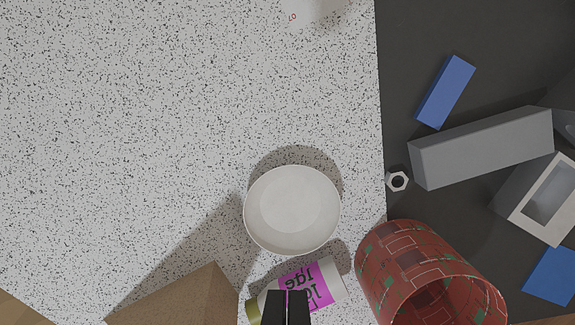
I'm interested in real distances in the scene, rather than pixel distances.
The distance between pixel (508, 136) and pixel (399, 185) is 10.6 cm.
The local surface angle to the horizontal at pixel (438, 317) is 90 deg.
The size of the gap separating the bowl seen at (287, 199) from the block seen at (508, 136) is 8.0 cm.
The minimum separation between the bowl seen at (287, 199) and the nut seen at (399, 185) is 5.1 cm.
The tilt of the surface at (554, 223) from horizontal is 0 deg.
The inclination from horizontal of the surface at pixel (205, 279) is 90 deg.
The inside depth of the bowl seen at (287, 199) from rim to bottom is 1.8 cm.
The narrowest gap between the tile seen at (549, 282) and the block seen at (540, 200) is 2.5 cm.
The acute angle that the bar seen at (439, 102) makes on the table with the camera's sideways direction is 63 deg.
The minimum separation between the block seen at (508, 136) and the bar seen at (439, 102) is 0.4 cm.
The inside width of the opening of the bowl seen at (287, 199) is 9.0 cm.
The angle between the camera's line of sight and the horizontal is 74 deg.
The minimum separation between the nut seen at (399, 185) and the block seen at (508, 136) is 0.9 cm.
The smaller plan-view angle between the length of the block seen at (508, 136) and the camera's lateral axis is 16 deg.
